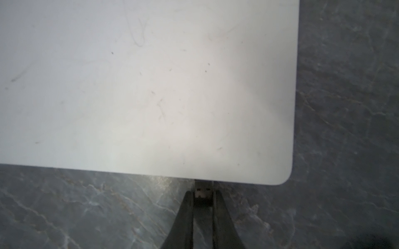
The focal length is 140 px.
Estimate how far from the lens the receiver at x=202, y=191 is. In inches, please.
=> The camera sees the receiver at x=202, y=191 at a depth of 3.6 in.
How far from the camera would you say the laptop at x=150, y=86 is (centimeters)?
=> From the viewpoint of this photo, the laptop at x=150, y=86 is 9.1 cm away.
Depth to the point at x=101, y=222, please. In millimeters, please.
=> The point at x=101, y=222 is at a depth of 100 mm.
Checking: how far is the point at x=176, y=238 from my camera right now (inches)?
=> The camera sees the point at x=176, y=238 at a depth of 2.4 in.
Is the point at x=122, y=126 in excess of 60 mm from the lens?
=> yes
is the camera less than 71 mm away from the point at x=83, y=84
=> no
